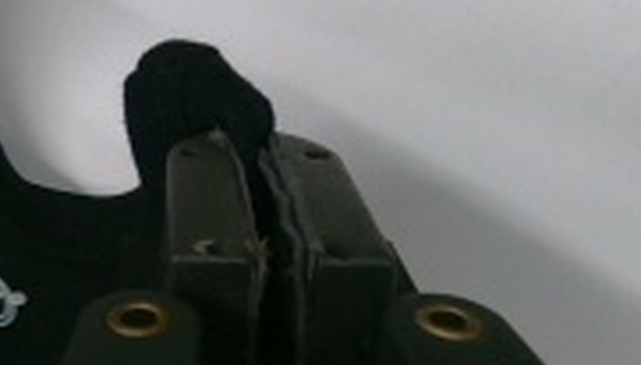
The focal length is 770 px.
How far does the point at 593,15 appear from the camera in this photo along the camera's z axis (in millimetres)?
192

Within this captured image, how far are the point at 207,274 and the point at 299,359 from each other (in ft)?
0.042

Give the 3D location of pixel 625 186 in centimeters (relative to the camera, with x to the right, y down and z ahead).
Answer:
(6.1, 0.0, 17.3)

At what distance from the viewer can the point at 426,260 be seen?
0.549 ft

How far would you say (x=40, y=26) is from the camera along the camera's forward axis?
204mm

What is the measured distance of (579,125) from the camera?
18.0 centimetres

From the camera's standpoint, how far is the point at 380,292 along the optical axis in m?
0.079

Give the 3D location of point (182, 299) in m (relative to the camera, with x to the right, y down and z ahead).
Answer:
(-0.014, 0.012, 0.076)

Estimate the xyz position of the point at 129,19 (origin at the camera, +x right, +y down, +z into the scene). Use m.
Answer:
(-0.052, -0.044, 0.203)

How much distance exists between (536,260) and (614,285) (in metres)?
0.014

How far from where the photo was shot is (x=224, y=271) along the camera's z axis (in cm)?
7.6

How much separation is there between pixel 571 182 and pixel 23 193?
12.1 centimetres

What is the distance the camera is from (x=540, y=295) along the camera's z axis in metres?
0.163

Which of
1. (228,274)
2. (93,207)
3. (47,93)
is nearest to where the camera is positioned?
(228,274)

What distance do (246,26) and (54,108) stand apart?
0.054m

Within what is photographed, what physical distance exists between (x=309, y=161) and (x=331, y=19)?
10.7cm

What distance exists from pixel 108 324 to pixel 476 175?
0.398 feet

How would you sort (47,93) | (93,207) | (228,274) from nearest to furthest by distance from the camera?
(228,274) < (93,207) < (47,93)

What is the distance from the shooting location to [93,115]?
7.44 inches

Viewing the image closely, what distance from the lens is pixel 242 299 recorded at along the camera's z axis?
0.078 m

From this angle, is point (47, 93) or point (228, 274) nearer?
point (228, 274)

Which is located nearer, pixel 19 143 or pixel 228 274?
pixel 228 274
